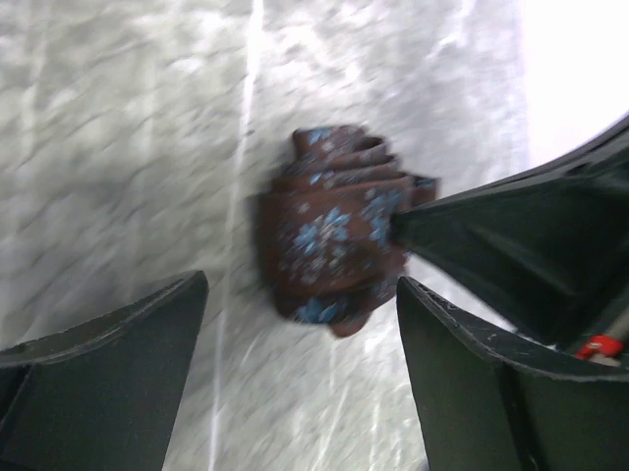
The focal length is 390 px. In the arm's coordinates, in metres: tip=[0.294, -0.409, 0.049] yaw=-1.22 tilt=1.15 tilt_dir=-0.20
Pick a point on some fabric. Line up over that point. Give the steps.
Fabric: pixel (332, 265)
Where the gripper would land: (297, 283)
Offset right in the image ≈ 0.008 m
Offset up in the image ≈ 0.007 m
Image right, in the arm's axes = (cos(yaw), sin(yaw)) = (cos(-1.22), sin(-1.22)) = (0.344, -0.939)
Image up, in the arm's axes = (-sin(yaw), cos(yaw)) = (0.939, 0.344)
Move = offset right × image right + offset up × image up = 0.008 × (0.344, -0.939) + 0.007 × (0.939, 0.344) = (0.009, -0.005) m
Goal = tip + move = (0.294, -0.409) + (0.009, -0.005) = (0.303, -0.414) m
Length of the move = √(0.009² + (-0.005)²) = 0.010 m
Lined up before moving (within 0.02 m)? 0.010 < 0.02, so yes
